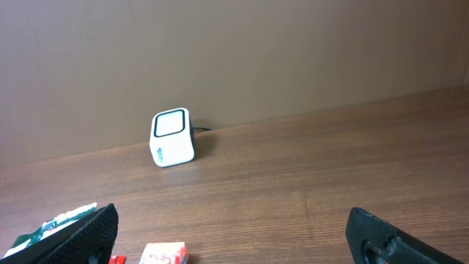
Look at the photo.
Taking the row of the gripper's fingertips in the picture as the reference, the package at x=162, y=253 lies below it.
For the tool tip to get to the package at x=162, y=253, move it 79 mm to the left, 162 mm down and 111 mm forward.
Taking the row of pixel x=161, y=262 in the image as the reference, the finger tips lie above it.
